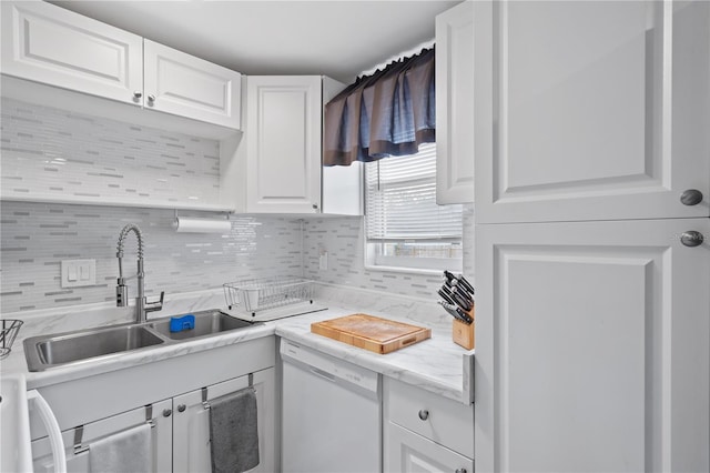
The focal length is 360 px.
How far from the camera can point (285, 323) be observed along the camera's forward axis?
1914mm

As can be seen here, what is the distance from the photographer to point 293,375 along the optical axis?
5.80 feet

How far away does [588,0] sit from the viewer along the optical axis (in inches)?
35.5

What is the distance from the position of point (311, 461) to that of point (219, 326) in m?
0.91

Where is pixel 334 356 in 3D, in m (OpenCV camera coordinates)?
(-0.09, 0.51, 1.54)

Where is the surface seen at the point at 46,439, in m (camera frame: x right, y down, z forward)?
(-1.07, 0.70, 1.26)

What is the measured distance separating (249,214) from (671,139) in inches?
79.3

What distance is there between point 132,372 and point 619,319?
165 centimetres

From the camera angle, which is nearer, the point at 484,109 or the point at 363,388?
the point at 484,109

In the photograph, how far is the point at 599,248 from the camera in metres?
0.89

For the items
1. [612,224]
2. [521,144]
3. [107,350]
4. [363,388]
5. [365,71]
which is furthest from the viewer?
[365,71]

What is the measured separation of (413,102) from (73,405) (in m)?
1.82

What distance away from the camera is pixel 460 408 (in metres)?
1.15

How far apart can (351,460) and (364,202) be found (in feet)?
4.60

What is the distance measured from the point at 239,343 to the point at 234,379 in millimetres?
168

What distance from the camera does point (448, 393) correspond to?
3.78 feet

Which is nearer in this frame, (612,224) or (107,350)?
(612,224)

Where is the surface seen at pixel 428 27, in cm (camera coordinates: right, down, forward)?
(35, -99, 172)

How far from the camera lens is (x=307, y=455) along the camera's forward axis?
1.68 meters

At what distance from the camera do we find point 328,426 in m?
1.58

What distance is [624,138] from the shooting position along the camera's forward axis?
849 mm

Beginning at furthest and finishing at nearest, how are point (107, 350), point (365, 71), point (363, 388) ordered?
1. point (365, 71)
2. point (107, 350)
3. point (363, 388)

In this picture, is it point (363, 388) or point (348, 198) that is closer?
point (363, 388)
